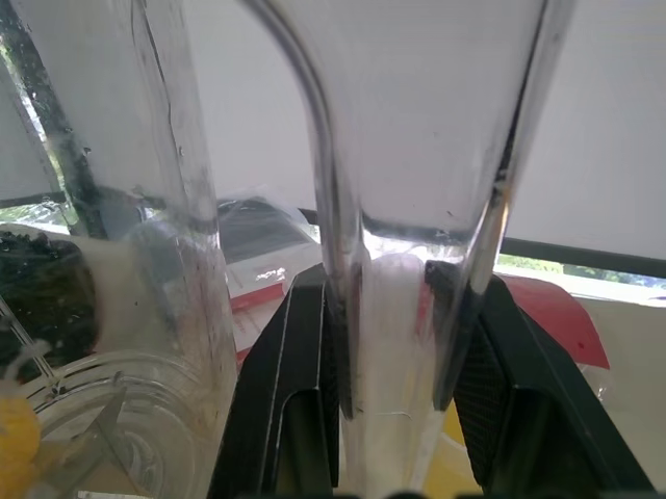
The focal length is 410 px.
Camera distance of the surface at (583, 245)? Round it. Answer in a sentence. I'd estimate 64 cm.
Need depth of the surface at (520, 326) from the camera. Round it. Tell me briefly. Roughly 7 cm.
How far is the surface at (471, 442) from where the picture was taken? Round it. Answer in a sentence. I'd say 7 cm.
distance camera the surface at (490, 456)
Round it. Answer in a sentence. It's 6 cm away.
